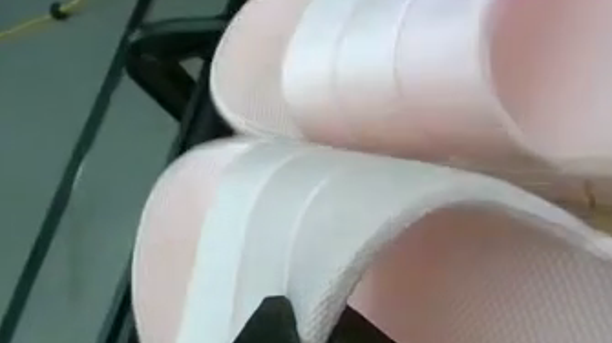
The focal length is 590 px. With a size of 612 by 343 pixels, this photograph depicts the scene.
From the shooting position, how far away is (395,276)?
0.460 feet

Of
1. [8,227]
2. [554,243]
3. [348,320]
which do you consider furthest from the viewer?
[8,227]

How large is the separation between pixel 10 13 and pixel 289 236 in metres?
2.622

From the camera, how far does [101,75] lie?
1.864 metres

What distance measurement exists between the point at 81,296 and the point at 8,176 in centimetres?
62.4

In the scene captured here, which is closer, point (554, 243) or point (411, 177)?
point (411, 177)

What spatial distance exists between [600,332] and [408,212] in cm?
7.2

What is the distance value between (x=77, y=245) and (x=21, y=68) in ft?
3.013

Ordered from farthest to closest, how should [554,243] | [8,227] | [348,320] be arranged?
[8,227]
[554,243]
[348,320]

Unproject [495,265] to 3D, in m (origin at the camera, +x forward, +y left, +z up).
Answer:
(0.137, -0.043, -0.022)

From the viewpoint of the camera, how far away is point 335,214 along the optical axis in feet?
0.341

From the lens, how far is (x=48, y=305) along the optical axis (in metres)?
1.475

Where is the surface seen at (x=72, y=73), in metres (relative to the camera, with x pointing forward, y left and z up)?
(1.938, 0.784, 0.326)

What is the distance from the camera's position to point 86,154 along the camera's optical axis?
1700 millimetres

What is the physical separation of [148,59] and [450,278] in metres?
0.233

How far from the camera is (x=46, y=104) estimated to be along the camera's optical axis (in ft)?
6.316

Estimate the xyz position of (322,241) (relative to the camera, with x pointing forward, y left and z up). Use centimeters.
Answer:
(10.0, -0.2, -1.2)

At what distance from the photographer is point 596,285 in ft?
0.446

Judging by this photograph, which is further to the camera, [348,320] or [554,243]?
[554,243]

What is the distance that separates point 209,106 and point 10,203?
1719 mm

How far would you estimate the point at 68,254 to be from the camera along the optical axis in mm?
1534

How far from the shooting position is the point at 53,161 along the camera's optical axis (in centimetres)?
175.7
